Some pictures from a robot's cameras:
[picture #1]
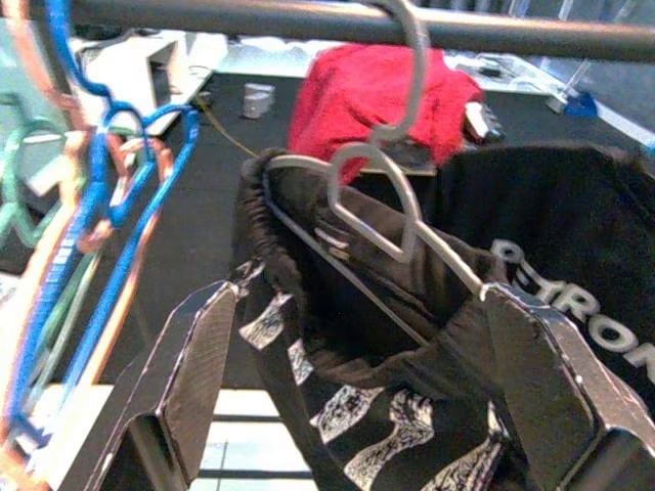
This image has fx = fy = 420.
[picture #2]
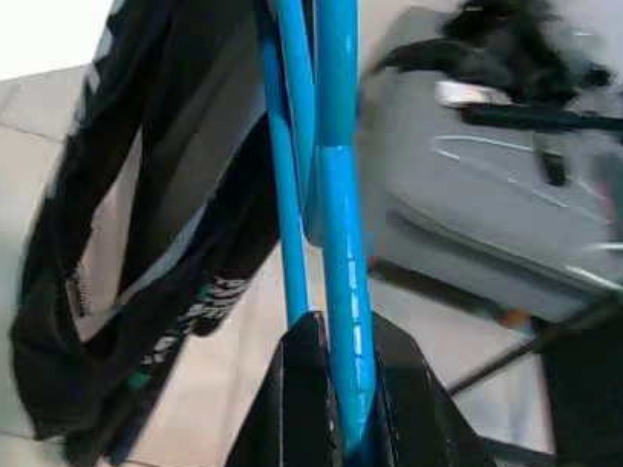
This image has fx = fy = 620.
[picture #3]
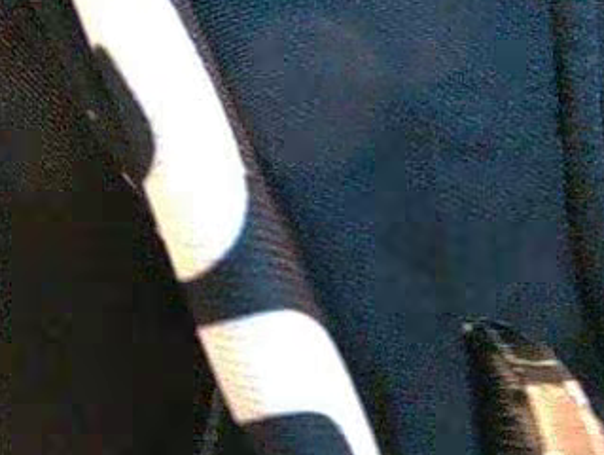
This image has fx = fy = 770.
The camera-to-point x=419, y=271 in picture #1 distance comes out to 0.254 meters.
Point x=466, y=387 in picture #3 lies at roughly 0.091 meters from the camera.
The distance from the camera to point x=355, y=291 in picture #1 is 0.301 meters.
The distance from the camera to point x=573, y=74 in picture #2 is 1.018 meters.
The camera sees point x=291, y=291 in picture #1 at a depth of 0.332 meters.
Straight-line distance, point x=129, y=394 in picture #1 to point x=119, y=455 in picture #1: 0.010 meters.
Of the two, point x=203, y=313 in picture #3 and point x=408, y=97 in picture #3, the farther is point x=408, y=97 in picture #3.
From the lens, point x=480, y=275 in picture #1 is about 0.225 meters away.
